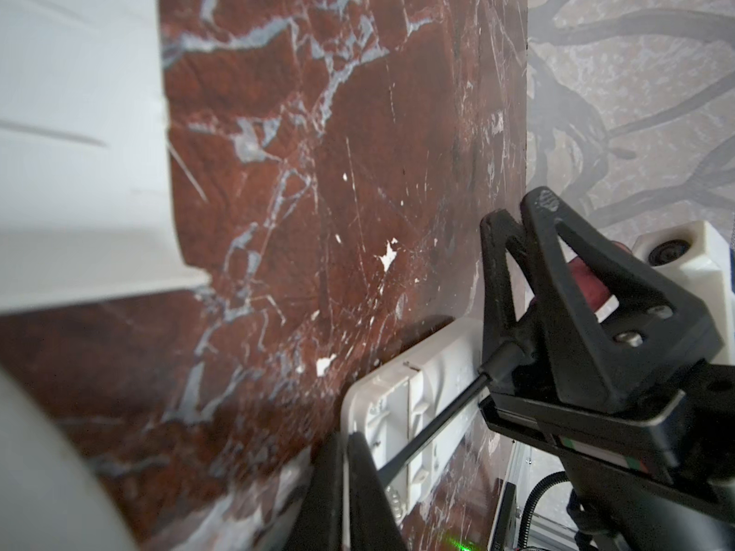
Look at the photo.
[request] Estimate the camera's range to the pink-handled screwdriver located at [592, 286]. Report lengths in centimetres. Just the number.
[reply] 14.1
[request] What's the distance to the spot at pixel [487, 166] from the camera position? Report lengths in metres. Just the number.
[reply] 0.257
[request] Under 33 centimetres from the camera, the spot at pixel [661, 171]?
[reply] no
